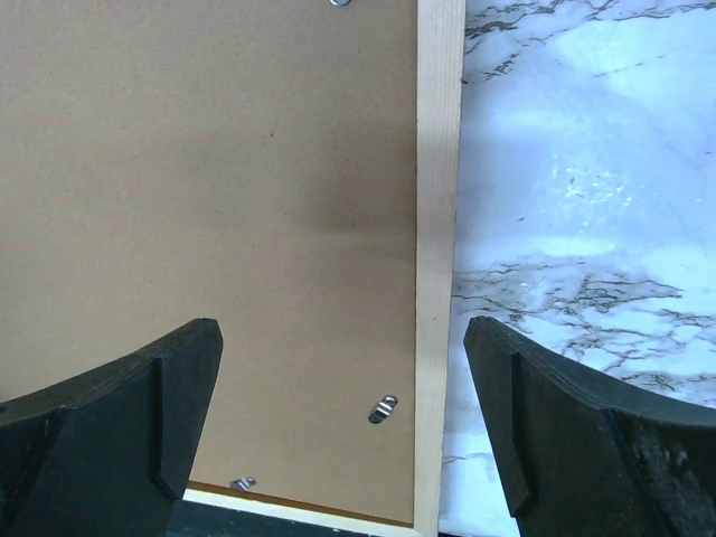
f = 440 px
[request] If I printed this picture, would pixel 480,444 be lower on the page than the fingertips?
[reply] yep
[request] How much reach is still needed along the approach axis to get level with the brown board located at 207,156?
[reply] about 8 cm
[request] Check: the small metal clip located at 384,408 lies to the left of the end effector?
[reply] nope
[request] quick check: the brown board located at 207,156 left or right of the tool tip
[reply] left
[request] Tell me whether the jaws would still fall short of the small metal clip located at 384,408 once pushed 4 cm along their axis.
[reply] nope
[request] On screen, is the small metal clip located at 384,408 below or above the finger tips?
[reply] below
